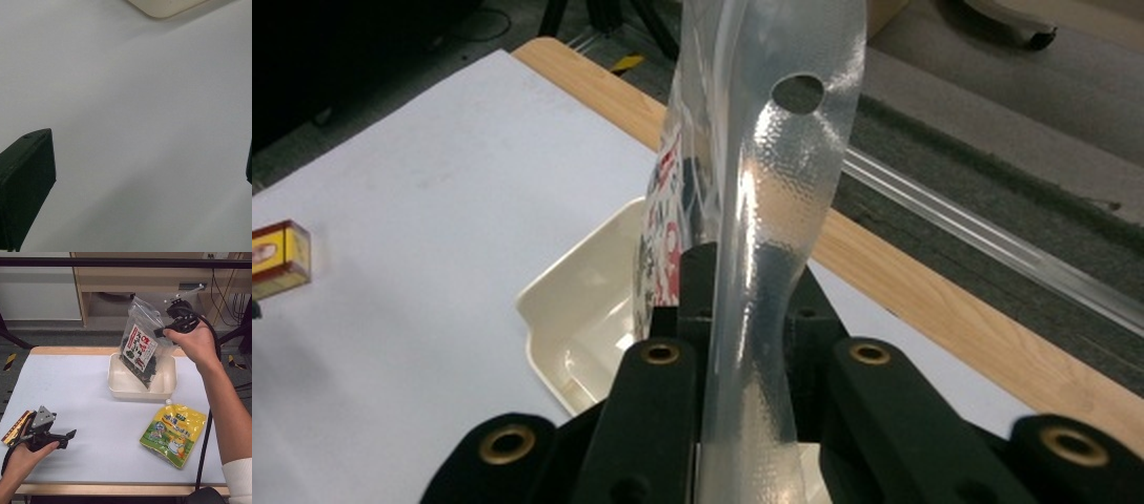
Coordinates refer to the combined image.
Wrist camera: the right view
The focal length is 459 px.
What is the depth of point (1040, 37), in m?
1.386
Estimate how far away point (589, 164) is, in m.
0.461
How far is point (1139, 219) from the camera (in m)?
1.091
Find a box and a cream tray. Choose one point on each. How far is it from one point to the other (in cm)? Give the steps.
Box: pixel (278, 256), depth ≈ 39.1 cm
Cream tray: pixel (576, 315), depth ≈ 34.9 cm
Difference in the image plane ≈ 27.3 cm
Depth difference = 39.1 − 34.9 = 4.2 cm
Straight-line distance = √(difference in the image plane² + depth difference²) = √(27.3² + 4.2²) = 27.6 cm
